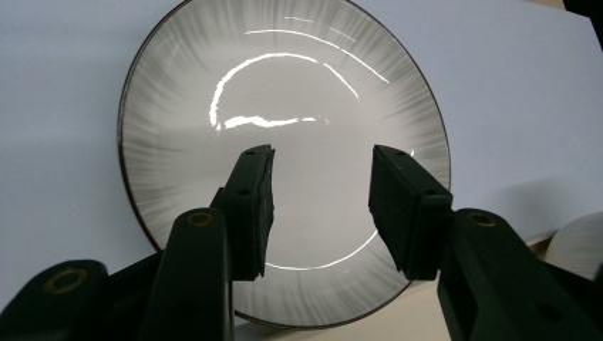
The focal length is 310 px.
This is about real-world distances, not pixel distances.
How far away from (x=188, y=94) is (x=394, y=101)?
12.7 cm

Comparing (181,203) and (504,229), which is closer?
(504,229)

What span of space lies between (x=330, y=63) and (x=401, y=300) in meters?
0.155

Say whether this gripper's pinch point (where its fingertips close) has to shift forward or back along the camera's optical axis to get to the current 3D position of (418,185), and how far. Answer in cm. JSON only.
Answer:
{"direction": "back", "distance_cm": 3.4}

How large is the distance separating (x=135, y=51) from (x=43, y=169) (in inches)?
2.83

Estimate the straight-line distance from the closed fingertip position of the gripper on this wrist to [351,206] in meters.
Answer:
0.078

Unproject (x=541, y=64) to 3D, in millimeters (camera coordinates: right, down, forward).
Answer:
(247, -109, 315)

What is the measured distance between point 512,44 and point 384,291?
28.4cm

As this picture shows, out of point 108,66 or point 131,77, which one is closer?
point 131,77

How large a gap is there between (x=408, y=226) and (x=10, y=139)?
0.540 feet

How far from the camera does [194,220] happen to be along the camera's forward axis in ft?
0.242

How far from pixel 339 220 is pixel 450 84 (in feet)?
0.512

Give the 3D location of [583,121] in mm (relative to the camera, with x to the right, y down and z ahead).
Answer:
(305, -53, 331)

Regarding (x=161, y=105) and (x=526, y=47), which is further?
(x=526, y=47)

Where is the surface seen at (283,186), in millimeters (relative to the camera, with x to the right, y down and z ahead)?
(-10, 9, 172)

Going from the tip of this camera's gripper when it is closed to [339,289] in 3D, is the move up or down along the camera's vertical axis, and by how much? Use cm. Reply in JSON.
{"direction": "down", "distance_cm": 5.4}

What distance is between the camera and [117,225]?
14.1 cm

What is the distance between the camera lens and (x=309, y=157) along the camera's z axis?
18.2 centimetres

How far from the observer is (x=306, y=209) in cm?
17.4

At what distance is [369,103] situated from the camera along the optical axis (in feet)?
0.675

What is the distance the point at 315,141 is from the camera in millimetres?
186

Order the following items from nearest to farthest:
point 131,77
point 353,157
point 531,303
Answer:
point 531,303, point 131,77, point 353,157

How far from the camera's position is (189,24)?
0.484ft

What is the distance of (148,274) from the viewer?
6.7 centimetres

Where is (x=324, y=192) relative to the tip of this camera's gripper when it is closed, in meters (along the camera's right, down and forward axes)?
(0.004, 0.005, 0.068)

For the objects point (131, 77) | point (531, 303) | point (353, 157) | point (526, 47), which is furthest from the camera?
point (526, 47)

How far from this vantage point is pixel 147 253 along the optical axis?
0.143m
